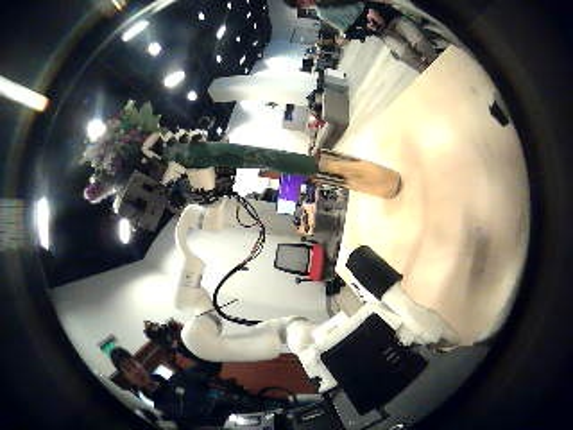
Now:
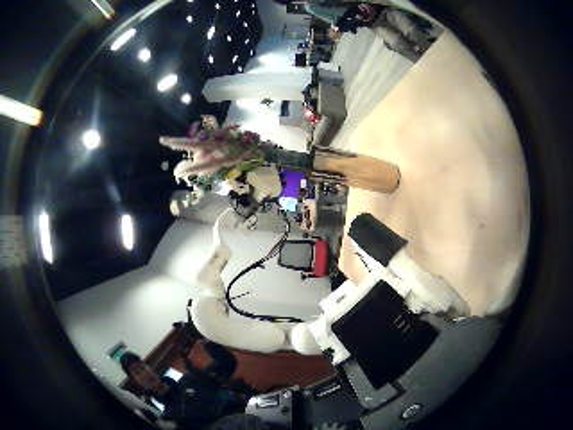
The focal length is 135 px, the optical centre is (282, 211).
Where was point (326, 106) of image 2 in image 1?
[330, 112]
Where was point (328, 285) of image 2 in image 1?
[323, 289]
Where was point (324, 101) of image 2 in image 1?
[329, 107]
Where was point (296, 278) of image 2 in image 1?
[291, 281]
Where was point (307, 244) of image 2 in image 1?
[303, 248]
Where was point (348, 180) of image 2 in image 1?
[348, 183]
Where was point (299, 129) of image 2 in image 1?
[302, 134]
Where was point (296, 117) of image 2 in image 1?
[299, 121]
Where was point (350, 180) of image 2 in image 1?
[350, 183]
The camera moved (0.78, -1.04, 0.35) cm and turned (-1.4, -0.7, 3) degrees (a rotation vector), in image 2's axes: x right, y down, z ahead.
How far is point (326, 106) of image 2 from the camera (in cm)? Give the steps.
Match in image 1: (330, 112)
Lens distortion: too large to triangulate
Depth: about 202.5 cm
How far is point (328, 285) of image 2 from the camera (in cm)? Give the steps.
Match in image 1: (323, 289)
Lens distortion: too large to triangulate
Depth: about 212.0 cm
